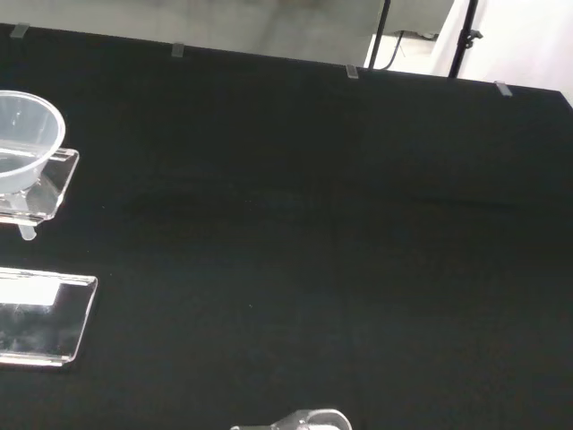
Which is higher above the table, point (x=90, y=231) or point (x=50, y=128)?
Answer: Point (x=50, y=128) is higher.
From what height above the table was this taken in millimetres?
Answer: It's 474 millimeters up.
